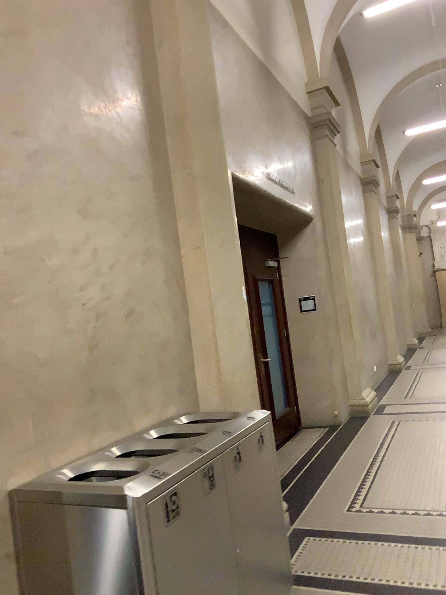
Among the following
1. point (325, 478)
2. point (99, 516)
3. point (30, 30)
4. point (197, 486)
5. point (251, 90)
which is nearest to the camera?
point (99, 516)

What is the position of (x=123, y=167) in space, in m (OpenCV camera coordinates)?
(-0.56, -0.71, 2.74)

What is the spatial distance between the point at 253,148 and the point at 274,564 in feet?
11.8

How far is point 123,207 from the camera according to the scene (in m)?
2.69

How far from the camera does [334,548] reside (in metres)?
3.07

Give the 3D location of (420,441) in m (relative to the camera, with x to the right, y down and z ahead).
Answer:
(1.98, 1.47, 4.99)

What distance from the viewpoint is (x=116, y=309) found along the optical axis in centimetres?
251

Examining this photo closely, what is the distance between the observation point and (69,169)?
234cm

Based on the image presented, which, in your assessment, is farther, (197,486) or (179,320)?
(179,320)

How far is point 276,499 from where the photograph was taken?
250cm

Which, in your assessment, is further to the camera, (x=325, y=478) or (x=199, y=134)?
(x=325, y=478)

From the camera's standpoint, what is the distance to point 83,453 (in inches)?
84.8

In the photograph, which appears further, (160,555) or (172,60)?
(172,60)

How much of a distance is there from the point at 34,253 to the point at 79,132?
0.73 meters

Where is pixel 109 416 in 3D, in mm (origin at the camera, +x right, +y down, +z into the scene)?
(-547, 573, 2359)

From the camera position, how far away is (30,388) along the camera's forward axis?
1947 mm

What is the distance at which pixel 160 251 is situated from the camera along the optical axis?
297 cm

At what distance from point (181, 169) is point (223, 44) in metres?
1.99

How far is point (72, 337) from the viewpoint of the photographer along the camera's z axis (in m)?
2.20

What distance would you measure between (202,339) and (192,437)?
97cm

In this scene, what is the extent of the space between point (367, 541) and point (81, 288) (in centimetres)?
237

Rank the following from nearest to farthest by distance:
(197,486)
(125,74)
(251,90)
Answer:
(197,486) < (125,74) < (251,90)

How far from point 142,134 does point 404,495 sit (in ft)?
10.5
